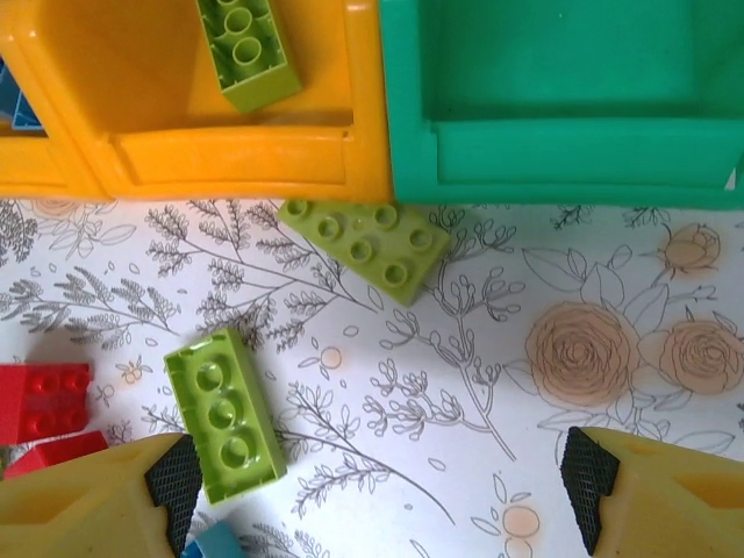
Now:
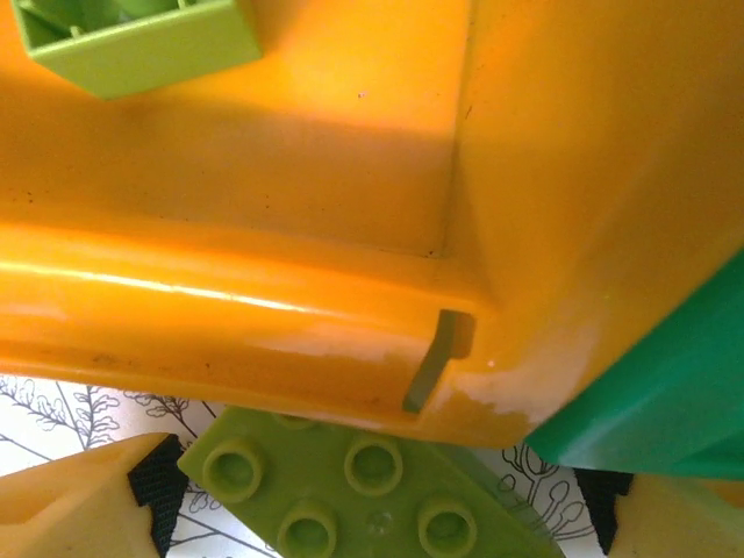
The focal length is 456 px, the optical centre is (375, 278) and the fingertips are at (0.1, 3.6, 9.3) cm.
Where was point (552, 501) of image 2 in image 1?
[459, 239]
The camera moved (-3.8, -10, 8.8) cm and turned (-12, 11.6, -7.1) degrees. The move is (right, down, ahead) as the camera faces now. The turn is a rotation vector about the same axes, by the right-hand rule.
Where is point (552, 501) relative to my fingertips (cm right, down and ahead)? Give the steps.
Match in image 1: (459, 239)
Lens distortion: small
With the camera's turn undone = (459, 239) rotated by (12, -11.6, 7.1) degrees = (377, 146)
Shift in y = 146 - 501 = -355 px
Pixels from centre = 146 - 278 = -132 px
Depth = (focal length * move down - pixels from centre * move ahead) / shift = (456 * (-10) - (-132) * 8.8) / (-355) = (-4560 - (-1161.6)) / (-355) = -3398.4 / (-355) = 9.6 cm
Right of the camera = (x - centre x) * depth / focal length = (552 - 375) * 9.6 / 456 = 3.7 cm
Down from the camera = (y - centre y) * depth / focal length = (501 - 278) * 9.6 / 456 = 4.7 cm
Offset = (right, down, depth) - fingertips = (3.7, 4.7, 9.6) - (0.1, 3.6, 9.3) = (3.6, 1.1, 0.3) cm
Between the fingers? maybe
